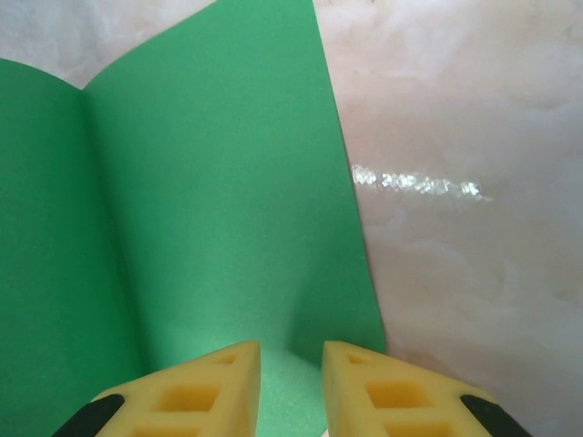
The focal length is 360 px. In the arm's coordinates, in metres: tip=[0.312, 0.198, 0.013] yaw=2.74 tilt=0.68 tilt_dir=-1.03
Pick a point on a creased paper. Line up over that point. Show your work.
Creased paper: pixel (210, 182)
Where the gripper would land: (302, 352)
Offset right in the image ~ -0.029 m
Offset up in the image ~ 0.046 m
Image right, in the arm's axes = (cos(yaw), sin(yaw)) = (cos(2.74), sin(2.74)) = (-0.920, 0.391)
Image up, in the arm's axes = (-sin(yaw), cos(yaw)) = (-0.391, -0.920)
Move = offset right * image right + offset up * image up = -0.029 * (-0.920, 0.391) + 0.046 * (-0.391, -0.920) = (0.009, -0.054) m
New position = tip + move = (0.312, 0.198) + (0.009, -0.054) = (0.321, 0.144) m
Length of the move = sqrt(0.009**2 + (-0.054)**2) = 0.055 m
Already lined up (within 0.02 m)? 0.055 >= 0.02, so no
